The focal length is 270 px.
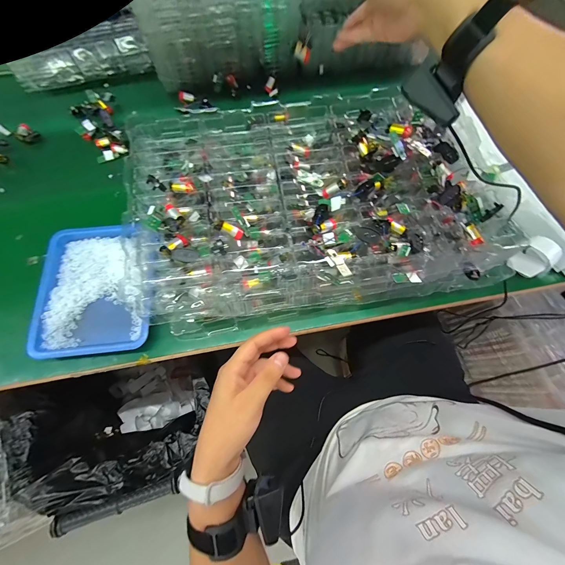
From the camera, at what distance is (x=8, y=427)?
1.895 ft

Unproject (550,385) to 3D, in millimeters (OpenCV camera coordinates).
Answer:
(659, 254, 663)

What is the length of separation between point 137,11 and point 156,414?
0.97 meters

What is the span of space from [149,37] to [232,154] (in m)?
0.34

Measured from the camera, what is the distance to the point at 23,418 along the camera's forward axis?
572 mm

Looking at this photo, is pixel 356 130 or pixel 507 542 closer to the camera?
pixel 507 542

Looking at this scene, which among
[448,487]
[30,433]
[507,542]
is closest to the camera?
[507,542]

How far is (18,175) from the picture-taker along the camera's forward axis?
0.55 meters

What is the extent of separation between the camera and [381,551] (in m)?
0.20

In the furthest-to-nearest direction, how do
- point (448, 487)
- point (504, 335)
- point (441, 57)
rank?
1. point (504, 335)
2. point (441, 57)
3. point (448, 487)

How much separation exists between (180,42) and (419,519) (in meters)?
0.83

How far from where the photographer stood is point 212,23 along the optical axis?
1.727 feet

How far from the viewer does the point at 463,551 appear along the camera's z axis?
0.18m

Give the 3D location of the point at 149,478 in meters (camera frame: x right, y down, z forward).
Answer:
(-0.279, 0.411, 0.565)

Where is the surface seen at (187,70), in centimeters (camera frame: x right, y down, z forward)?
(-21.2, -47.3, 60.1)

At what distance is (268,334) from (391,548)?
20.3 cm

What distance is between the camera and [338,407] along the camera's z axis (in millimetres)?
528

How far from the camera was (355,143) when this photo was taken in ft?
1.42

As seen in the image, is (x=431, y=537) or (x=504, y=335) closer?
(x=431, y=537)

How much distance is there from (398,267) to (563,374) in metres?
0.66

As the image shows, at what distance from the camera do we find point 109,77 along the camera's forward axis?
24.97 inches

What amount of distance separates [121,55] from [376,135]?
614 millimetres

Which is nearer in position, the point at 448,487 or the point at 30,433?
the point at 448,487
